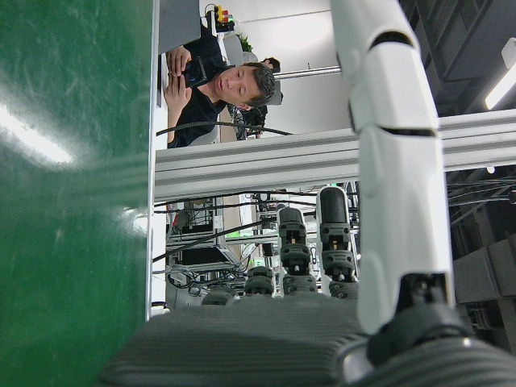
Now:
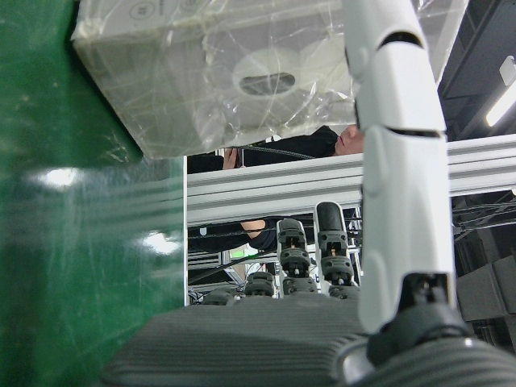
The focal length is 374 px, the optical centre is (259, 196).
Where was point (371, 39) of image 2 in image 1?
moved
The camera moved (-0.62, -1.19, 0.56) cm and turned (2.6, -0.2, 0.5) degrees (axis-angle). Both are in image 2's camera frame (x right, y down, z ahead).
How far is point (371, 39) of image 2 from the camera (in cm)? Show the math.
Same point in image 1: it moved, so can't triangulate
Depth by eye ≈ 8.7 cm
